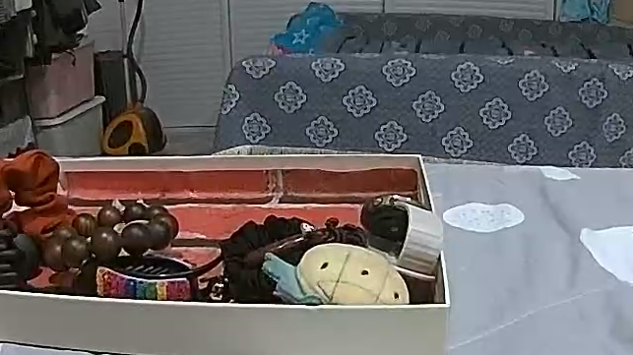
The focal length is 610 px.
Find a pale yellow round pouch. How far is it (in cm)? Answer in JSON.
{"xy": [353, 273], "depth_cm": 29.7}
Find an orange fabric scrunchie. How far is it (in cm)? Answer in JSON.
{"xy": [15, 186], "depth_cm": 37.5}
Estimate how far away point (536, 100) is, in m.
1.54
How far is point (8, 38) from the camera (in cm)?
206.0
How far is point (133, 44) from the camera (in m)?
3.42
